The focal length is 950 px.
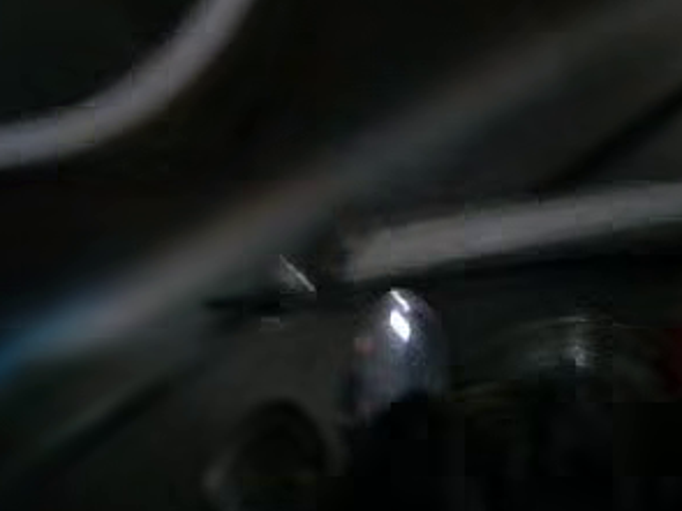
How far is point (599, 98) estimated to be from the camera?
1.151 feet

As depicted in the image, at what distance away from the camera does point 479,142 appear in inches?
13.69

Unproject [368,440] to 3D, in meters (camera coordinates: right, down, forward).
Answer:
(0.003, 0.019, 0.097)

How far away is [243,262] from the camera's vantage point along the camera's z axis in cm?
34.5

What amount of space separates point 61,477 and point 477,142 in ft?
0.604

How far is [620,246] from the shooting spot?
0.296 meters

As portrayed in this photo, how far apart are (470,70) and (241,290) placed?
0.397ft

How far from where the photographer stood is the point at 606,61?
36.0cm

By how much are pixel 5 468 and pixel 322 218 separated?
0.442ft

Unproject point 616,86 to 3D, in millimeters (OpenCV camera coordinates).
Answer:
(105, -65, 353)

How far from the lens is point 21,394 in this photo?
0.337m

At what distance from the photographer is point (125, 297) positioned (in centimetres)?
34.7

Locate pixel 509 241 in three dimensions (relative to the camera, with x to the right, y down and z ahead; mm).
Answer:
(56, -5, 308)

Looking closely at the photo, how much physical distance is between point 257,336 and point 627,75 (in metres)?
0.171

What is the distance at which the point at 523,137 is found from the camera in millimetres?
345

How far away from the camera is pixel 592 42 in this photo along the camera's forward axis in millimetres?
367

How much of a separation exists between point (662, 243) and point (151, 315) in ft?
0.585
